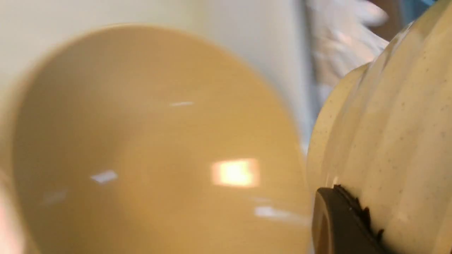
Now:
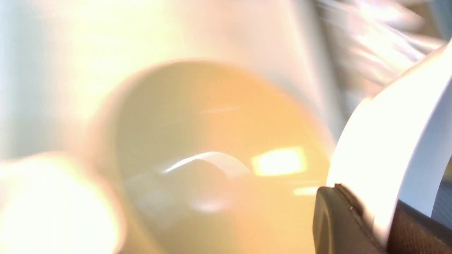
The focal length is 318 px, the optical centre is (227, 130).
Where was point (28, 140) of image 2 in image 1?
out of view
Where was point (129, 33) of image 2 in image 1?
out of view
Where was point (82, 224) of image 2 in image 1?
out of view
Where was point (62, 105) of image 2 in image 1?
out of view
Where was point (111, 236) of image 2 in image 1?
[0, 252]
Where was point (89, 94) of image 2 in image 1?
out of view
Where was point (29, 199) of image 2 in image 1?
out of view
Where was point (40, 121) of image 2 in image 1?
out of view
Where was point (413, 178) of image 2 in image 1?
out of view
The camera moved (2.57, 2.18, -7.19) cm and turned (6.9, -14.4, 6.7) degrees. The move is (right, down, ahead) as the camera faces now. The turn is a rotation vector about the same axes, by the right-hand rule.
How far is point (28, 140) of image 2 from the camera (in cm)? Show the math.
Match in image 1: out of view, so can't triangulate
Estimated depth ≈ 37.0 cm
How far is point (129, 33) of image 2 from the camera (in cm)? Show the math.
Match in image 1: out of view, so can't triangulate
Estimated depth ≈ 45.1 cm
